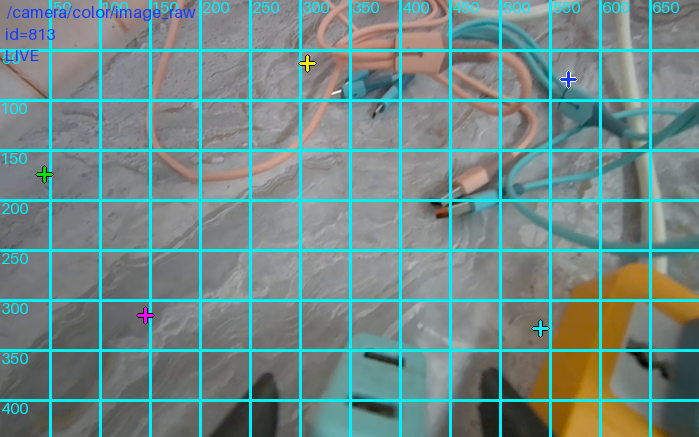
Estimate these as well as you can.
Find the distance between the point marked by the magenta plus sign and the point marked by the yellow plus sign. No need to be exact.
149 mm
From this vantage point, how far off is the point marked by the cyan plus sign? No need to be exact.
126 mm
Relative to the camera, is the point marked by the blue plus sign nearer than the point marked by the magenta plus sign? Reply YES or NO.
NO
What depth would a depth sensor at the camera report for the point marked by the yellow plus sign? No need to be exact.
193 mm
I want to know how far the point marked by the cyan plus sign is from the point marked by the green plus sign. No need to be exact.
242 mm
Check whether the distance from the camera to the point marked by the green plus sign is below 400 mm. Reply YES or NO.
YES
